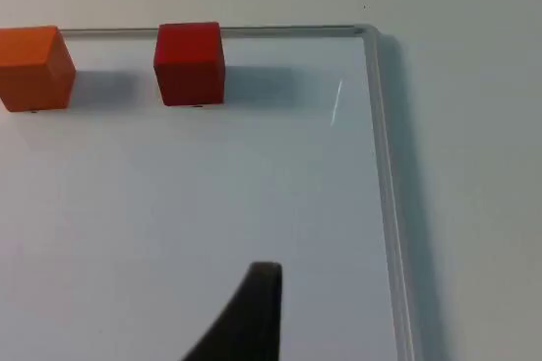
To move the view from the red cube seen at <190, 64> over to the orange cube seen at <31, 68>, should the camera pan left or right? left
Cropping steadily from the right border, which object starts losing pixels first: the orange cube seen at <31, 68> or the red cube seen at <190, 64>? the red cube
